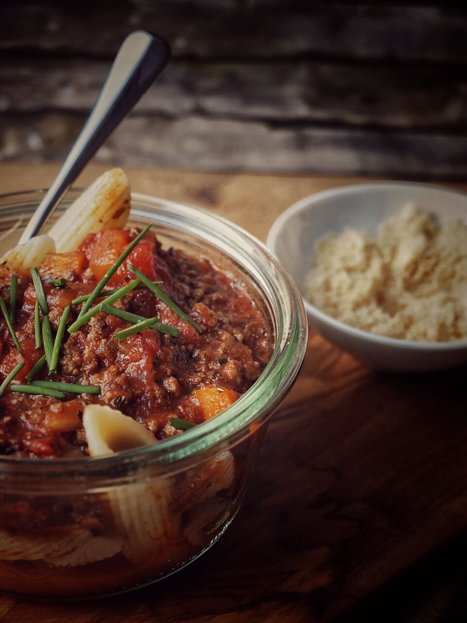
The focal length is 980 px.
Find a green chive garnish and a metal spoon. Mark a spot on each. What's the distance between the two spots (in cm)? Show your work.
Green chive garnish: pixel (113, 271), depth: about 26.9 cm
Metal spoon: pixel (105, 115), depth: about 30.2 cm
Difference in the image plane: about 5.0 cm
Depth difference = 30.2 - 26.9 = 3.3 cm
Total distance = sqrt(difference in the image plane^2 + depth difference^2) = sqrt(5.0^2 + 3.3^2) = 6.0 cm
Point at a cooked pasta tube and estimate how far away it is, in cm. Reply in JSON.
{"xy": [134, 498], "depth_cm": 23.1}
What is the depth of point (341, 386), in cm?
33.0
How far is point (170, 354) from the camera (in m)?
0.26
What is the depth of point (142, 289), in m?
0.28
